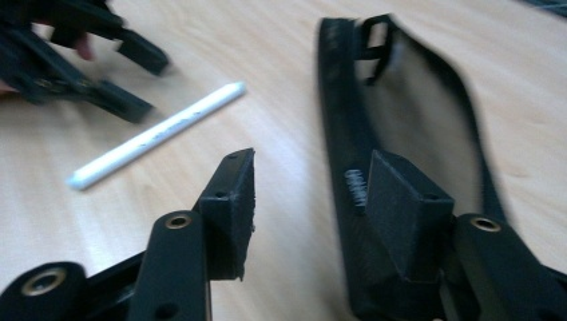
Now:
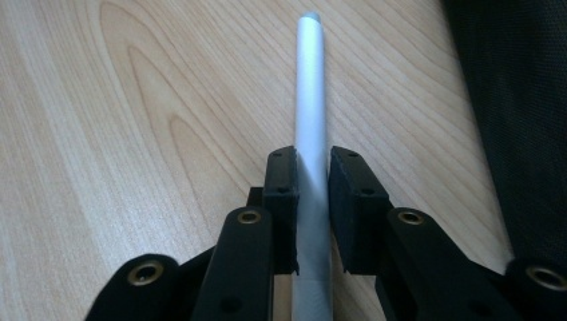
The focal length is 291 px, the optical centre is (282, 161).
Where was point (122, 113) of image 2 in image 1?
[114, 186]
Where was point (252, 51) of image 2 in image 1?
[199, 142]
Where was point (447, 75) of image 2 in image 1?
[320, 153]
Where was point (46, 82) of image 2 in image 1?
[65, 168]
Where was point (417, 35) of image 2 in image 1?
[305, 128]
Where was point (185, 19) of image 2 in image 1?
[157, 123]
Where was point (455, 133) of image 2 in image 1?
[320, 188]
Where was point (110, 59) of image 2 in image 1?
[108, 151]
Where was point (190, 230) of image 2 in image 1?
hidden
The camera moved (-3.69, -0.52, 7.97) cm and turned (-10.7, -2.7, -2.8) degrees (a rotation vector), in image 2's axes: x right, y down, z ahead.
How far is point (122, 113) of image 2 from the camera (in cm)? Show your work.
In image 1: (114, 186)
Lens distortion: small
Corrected for the turn = (114, 186) rotated by (10.7, 2.7, 2.8) degrees = (132, 124)
Disparity in y = 124 - 113 = 11 px
Pixels from centre = 124 - 161 = -37 px
Depth = (focal length * move down - pixels from centre * move ahead) / disparity = (291 * (-0.52) - (-37) * 7.97) / 11 = (-151.32 - (-294.89)) / 11 = 143.57 / 11 = 13.1 cm
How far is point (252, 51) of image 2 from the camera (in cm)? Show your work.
In image 1: (199, 142)
Lens distortion: small
Corrected for the turn = (199, 142) rotated by (10.7, 2.7, 2.8) degrees = (214, 83)
Disparity in x = 214 - 252 = -38 px
Pixels from centre = 214 - 282 = -68 px
Depth = (focal length * move right - pixels from centre * move ahead) / disparity = (291 * (-3.69) - (-68) * 7.97) / (-38) = (-1073.79 - (-541.96)) / (-38) = -531.83 / (-38) = 14.0 cm
